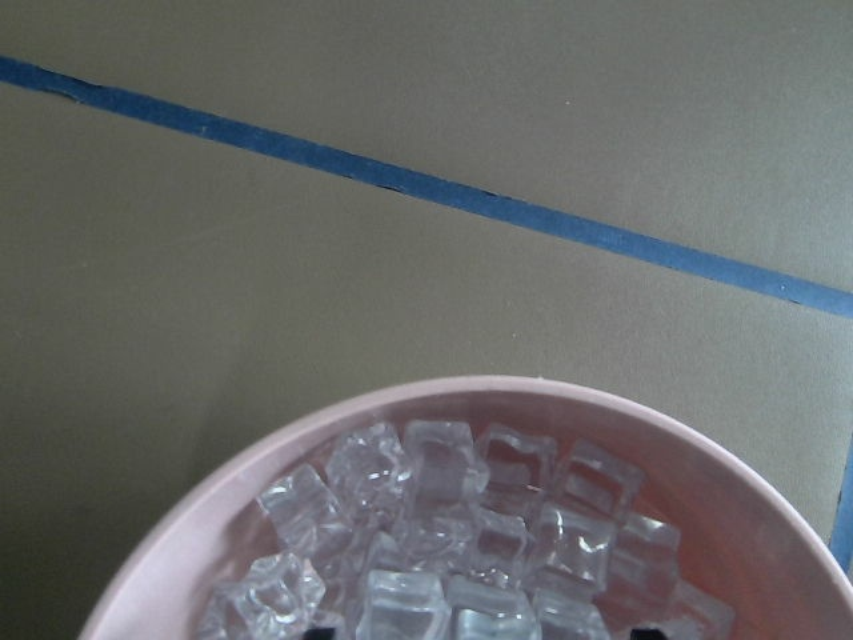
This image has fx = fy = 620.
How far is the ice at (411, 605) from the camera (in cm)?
18.1
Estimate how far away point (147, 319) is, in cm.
23.8
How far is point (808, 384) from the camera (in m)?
0.25
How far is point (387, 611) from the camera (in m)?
0.18
